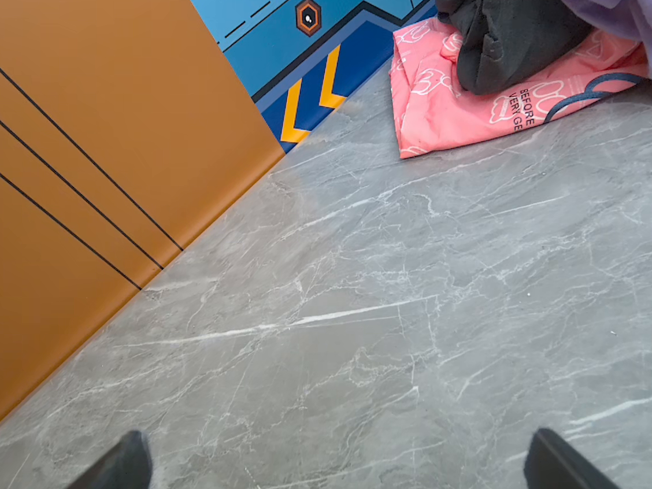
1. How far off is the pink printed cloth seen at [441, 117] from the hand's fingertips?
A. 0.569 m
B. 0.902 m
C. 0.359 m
C. 0.359 m
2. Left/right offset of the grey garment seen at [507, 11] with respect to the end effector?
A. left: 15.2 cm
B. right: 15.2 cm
B. right: 15.2 cm
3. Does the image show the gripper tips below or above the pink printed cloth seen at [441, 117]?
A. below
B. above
A. below
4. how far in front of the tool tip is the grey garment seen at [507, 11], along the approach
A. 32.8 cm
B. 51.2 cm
A. 32.8 cm
